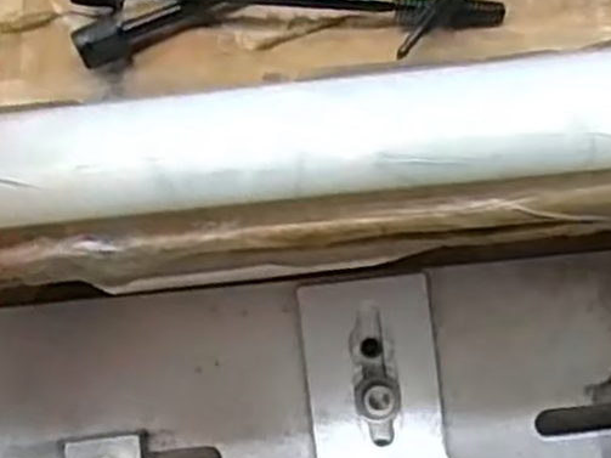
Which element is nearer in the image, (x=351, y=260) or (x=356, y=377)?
(x=351, y=260)

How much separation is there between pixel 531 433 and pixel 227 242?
0.122 m

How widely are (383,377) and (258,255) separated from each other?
3.12 inches

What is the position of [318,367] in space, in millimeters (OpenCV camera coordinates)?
(4, 39, 272)

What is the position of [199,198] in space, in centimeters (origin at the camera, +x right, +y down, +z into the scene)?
(-2.2, -0.6, 19.7)

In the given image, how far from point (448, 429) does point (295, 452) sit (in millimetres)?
45

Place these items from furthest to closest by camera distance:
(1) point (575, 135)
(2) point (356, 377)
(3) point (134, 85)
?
(2) point (356, 377) > (3) point (134, 85) > (1) point (575, 135)

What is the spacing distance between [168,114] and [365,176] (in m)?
0.044

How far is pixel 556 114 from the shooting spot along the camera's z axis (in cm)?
19.7

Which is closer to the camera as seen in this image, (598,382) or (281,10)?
(281,10)

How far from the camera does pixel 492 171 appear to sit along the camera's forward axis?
0.644ft

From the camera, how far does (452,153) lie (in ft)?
0.642

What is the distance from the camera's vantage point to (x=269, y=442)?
27.5cm

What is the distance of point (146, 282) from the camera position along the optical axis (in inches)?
8.36

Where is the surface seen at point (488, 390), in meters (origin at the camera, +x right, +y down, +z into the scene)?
(0.054, 0.047, 0.276)

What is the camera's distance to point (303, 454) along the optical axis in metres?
0.273

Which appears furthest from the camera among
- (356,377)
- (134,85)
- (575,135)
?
(356,377)

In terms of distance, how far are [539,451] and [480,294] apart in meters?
0.048

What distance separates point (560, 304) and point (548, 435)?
3.8cm

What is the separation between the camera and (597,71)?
200 mm

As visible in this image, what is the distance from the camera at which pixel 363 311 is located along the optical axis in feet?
0.895

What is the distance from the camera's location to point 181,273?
0.211 metres

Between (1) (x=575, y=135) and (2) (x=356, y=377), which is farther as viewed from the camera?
(2) (x=356, y=377)
